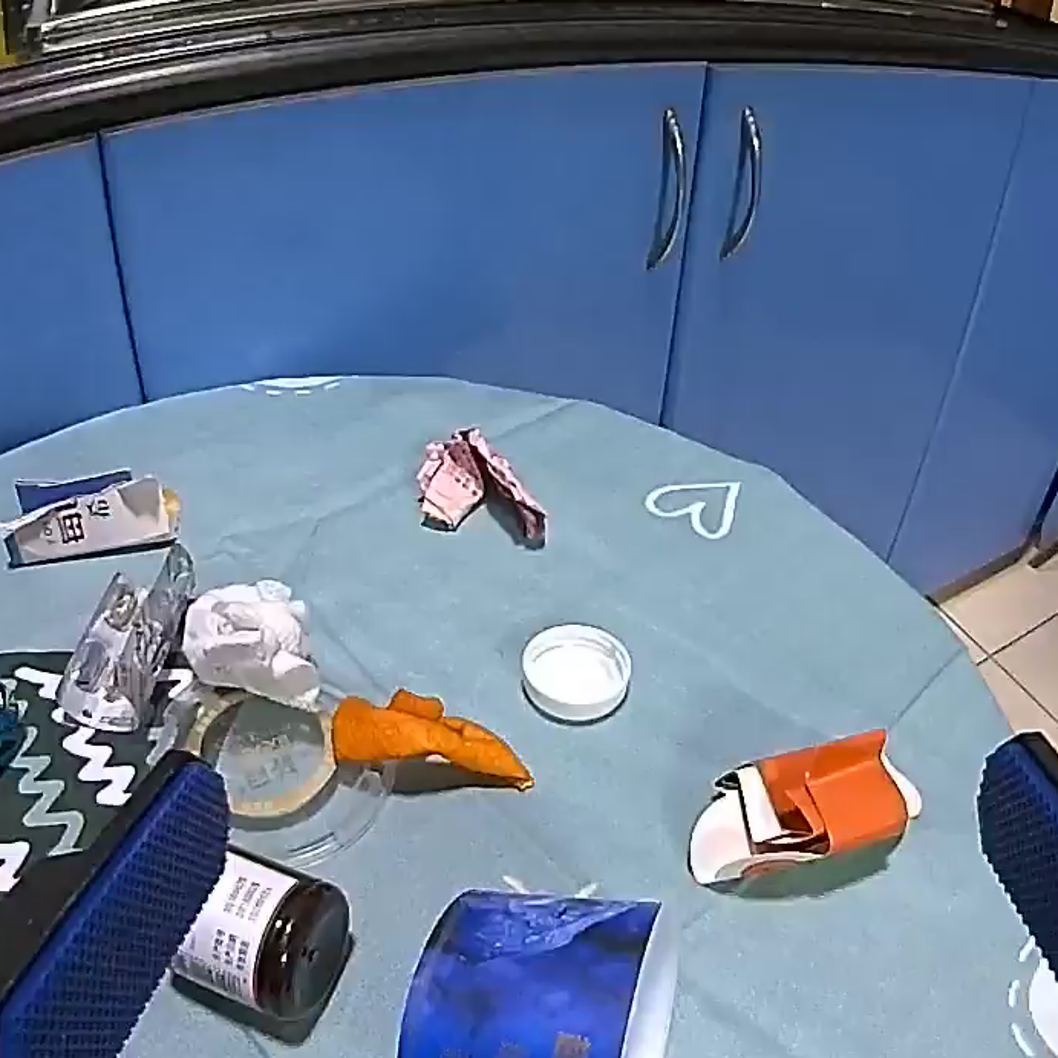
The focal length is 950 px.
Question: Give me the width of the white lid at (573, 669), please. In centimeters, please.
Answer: Roughly 4.0 centimetres

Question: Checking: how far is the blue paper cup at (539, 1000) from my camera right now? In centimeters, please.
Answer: Roughly 18.3 centimetres

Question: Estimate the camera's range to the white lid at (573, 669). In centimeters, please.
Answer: Roughly 35.0 centimetres

